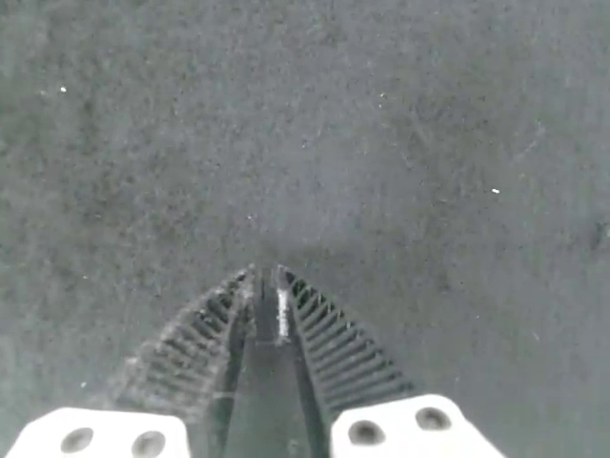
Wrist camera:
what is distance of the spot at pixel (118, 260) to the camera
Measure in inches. About 5 inches.
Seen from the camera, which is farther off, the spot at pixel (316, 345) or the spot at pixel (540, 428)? The spot at pixel (540, 428).
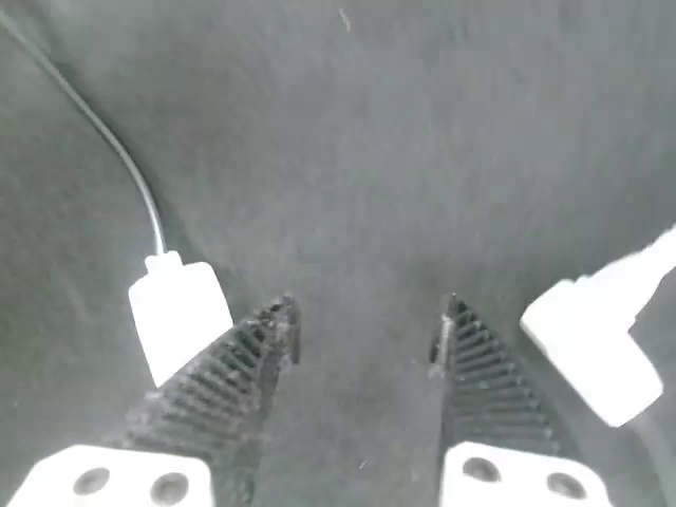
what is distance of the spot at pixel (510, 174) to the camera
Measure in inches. About 7 inches.
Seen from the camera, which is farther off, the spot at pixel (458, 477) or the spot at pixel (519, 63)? The spot at pixel (519, 63).
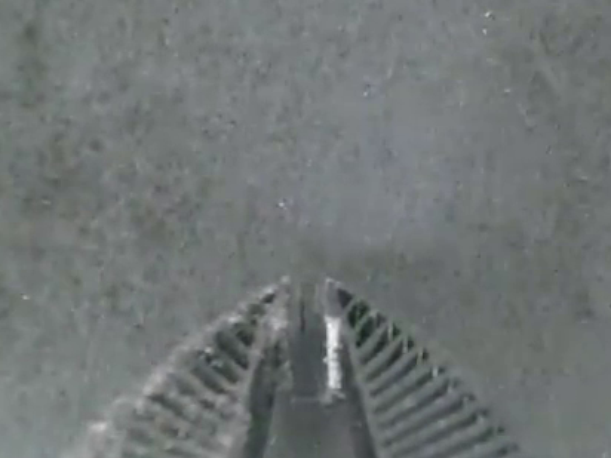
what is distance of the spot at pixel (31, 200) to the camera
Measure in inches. About 5 inches.
